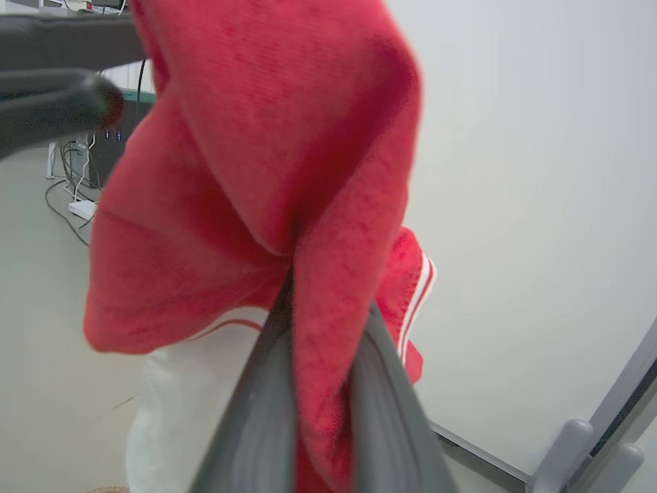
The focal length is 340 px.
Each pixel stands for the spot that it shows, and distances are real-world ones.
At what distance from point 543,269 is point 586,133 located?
0.211 metres

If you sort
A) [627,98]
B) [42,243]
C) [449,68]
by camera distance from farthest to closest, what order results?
[42,243], [449,68], [627,98]

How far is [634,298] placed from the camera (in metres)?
0.481

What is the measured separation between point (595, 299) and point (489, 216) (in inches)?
7.95

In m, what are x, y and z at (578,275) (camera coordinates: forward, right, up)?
(0.512, 0.387, -0.045)

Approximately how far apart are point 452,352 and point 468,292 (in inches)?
5.06

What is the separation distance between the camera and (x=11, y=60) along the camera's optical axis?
81 mm

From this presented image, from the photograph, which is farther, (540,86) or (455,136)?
(455,136)

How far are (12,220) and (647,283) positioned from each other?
6.168 feet

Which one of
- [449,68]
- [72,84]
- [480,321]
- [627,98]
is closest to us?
[72,84]

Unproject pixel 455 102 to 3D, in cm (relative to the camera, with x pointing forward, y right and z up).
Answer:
(54.5, 20.7, 23.7)

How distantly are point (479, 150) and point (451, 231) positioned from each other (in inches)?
5.60

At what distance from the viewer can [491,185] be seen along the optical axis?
546mm

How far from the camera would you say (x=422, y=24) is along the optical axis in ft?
1.779

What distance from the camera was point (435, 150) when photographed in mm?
577

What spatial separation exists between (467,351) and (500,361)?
0.058 meters

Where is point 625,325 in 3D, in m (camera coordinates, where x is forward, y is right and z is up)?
(0.495, 0.451, -0.120)

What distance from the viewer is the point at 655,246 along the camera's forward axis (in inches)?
17.97

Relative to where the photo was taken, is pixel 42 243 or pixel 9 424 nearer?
pixel 9 424

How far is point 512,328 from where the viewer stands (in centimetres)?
57.8

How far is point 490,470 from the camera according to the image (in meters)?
0.701

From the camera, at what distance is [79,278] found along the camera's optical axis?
1.012 metres
